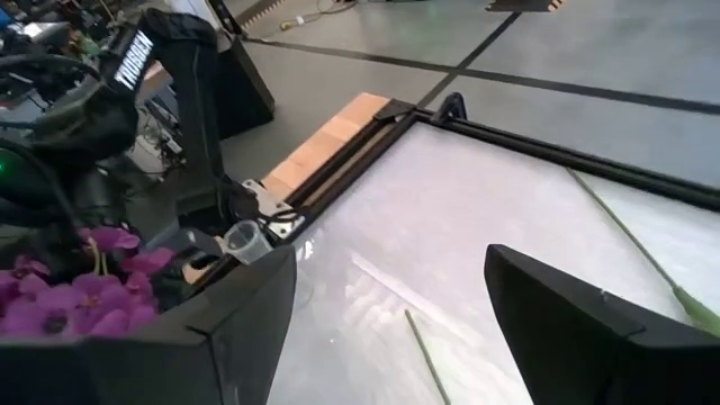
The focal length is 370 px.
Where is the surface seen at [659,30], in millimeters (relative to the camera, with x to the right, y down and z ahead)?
(1566, -872, 1877)

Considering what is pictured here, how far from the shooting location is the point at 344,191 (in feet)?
2.079

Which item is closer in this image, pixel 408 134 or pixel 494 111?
pixel 408 134

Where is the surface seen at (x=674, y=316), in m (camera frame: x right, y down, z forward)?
(0.308, 0.114, 0.353)

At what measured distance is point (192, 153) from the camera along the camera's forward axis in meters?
0.489

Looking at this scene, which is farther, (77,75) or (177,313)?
(77,75)

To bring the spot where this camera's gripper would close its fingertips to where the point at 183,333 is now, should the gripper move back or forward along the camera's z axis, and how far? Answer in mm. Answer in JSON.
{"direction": "back", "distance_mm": 52}

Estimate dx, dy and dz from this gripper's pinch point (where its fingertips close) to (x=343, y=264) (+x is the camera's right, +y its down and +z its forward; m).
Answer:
(-0.031, 0.077, 0.425)

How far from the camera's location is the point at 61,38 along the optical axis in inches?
85.16

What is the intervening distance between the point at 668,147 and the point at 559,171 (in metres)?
1.324

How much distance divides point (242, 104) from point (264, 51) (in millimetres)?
1305

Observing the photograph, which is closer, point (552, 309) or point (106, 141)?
point (552, 309)

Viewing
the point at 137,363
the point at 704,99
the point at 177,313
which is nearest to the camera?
the point at 137,363

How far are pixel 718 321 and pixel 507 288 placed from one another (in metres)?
0.384

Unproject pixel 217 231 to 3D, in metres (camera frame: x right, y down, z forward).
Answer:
(-0.183, 0.042, 0.477)

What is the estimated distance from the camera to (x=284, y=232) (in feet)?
1.887

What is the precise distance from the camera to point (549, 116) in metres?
1.755

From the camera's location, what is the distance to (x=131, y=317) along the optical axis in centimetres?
26.9

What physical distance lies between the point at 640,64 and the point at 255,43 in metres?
3.362

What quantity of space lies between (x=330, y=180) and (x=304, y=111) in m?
2.065

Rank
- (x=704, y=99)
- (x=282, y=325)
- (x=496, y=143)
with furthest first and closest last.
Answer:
1. (x=704, y=99)
2. (x=496, y=143)
3. (x=282, y=325)

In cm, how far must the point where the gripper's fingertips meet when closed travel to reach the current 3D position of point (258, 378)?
4.9

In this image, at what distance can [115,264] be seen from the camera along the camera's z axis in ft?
0.930

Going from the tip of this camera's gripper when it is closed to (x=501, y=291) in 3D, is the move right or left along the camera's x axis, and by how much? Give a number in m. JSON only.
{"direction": "right", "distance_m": 0.030}

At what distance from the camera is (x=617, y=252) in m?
0.411

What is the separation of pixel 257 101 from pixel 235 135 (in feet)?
1.058

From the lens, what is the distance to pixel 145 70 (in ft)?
1.330
